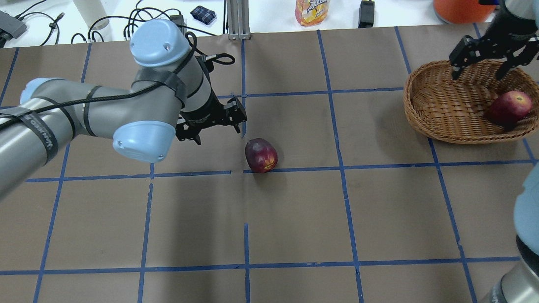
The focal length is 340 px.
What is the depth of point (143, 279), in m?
0.79
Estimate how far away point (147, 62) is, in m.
0.47
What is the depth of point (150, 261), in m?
0.80
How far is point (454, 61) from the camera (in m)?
0.70
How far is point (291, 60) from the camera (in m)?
1.03
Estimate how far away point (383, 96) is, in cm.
95.2
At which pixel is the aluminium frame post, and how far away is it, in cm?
(238, 20), 100.1 cm
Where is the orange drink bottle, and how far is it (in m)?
(307, 13), 1.143 m
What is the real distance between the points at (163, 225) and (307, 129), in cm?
45.0
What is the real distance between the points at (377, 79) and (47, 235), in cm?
97.0
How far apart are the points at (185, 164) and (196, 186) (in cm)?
7.2
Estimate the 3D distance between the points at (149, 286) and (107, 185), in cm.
28.7
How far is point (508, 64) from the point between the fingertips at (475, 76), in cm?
5.8
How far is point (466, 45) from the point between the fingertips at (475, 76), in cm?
11.8
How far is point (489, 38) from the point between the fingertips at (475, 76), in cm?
12.0
